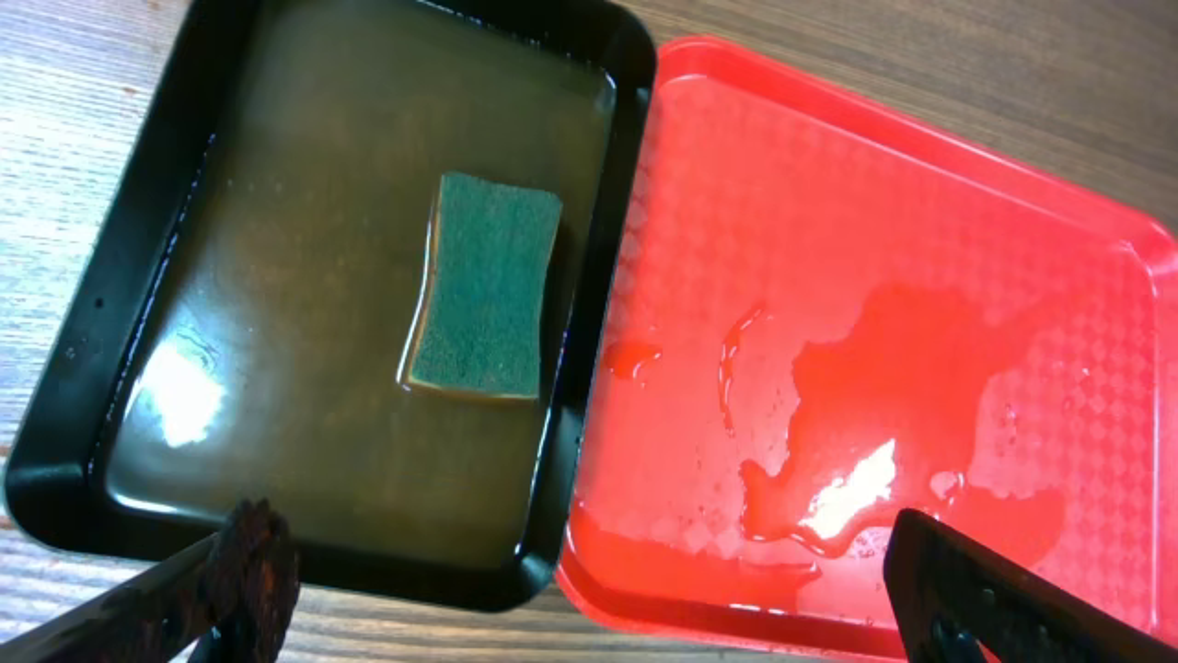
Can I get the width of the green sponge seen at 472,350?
50 millimeters

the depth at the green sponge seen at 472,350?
244 millimeters

